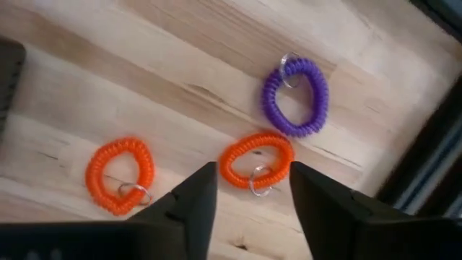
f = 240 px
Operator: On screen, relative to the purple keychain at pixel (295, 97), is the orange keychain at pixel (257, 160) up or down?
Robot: Down
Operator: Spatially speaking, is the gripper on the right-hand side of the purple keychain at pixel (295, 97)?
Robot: Nope
